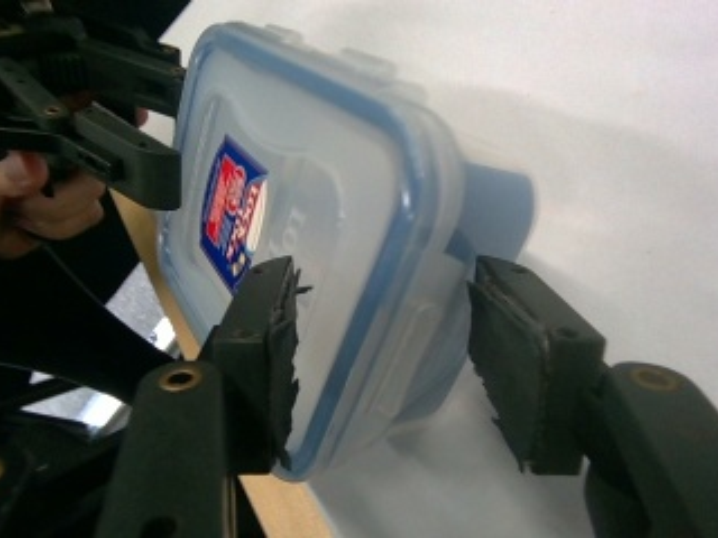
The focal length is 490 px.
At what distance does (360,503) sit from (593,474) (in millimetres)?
93

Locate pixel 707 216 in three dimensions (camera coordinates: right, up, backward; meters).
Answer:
(0.089, 0.014, -0.127)

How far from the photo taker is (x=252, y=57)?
0.14 m

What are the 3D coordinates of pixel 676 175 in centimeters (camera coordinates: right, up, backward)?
(8.7, 2.6, -13.6)

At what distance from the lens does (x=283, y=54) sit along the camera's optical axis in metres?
0.14

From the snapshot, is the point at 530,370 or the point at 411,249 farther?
the point at 411,249

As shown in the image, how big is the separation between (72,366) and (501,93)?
40.7cm

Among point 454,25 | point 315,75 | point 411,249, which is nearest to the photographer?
point 411,249

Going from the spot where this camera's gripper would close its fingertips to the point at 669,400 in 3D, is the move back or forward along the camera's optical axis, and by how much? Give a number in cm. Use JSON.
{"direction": "back", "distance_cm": 4.9}

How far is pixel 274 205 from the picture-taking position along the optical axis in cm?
13.0

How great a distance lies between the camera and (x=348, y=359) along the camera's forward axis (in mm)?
110

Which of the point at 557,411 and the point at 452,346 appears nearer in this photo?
the point at 557,411

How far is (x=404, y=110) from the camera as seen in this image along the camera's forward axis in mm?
90

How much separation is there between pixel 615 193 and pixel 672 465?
0.354 ft

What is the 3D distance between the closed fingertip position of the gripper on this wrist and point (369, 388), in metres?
0.02

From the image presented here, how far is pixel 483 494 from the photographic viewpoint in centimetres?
12.9

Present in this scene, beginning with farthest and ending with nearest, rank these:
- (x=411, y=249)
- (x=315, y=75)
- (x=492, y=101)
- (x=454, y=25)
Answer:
(x=454, y=25), (x=492, y=101), (x=315, y=75), (x=411, y=249)

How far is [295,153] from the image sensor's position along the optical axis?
0.368 ft

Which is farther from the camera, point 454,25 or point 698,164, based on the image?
point 454,25

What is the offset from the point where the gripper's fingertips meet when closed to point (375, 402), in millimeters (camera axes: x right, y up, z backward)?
(-1, -27, -9)

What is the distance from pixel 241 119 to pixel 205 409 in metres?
0.11

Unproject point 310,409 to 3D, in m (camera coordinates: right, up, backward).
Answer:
(-0.012, -0.034, -0.117)

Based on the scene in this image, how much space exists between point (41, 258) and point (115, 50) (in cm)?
24.2

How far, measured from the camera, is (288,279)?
93mm

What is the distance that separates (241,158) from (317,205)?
60mm

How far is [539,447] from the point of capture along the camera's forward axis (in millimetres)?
76

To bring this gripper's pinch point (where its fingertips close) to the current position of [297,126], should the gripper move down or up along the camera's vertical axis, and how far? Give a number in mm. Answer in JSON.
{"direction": "up", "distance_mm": 40}
